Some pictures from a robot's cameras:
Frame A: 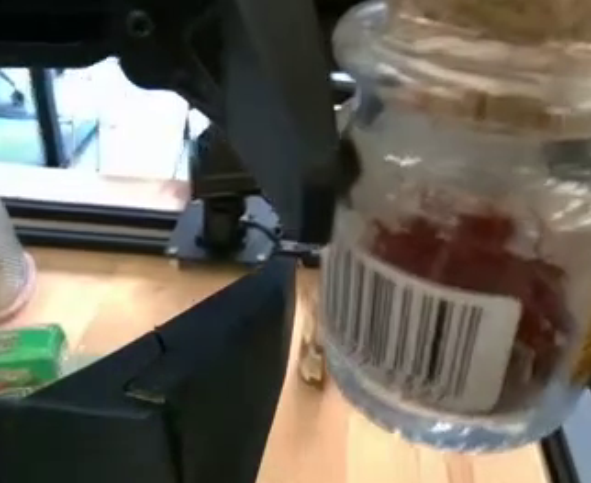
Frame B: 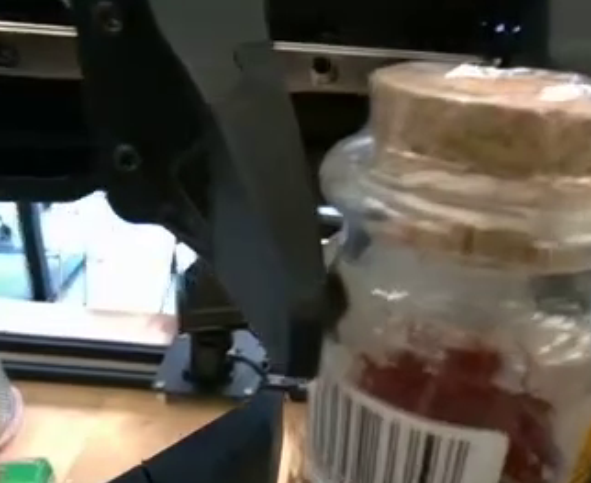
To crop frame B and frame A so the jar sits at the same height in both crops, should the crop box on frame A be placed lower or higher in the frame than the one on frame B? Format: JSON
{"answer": "higher"}

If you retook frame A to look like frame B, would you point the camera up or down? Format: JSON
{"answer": "up"}

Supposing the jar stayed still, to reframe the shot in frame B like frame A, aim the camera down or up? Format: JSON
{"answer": "down"}

